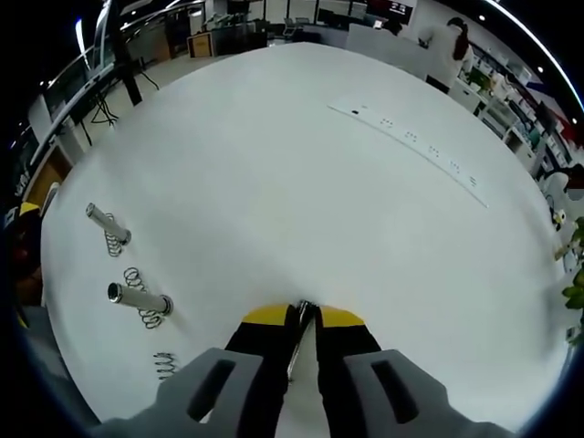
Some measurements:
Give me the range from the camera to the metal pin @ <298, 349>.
Depth: 111 millimeters.
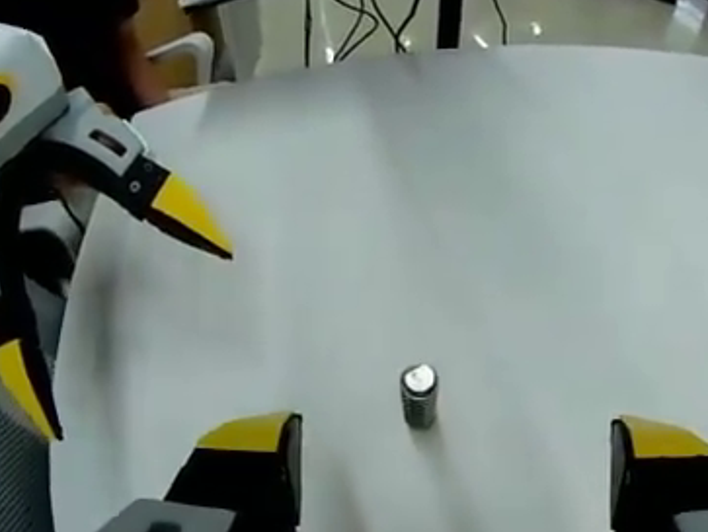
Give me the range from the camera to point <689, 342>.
Depth: 194 millimeters.
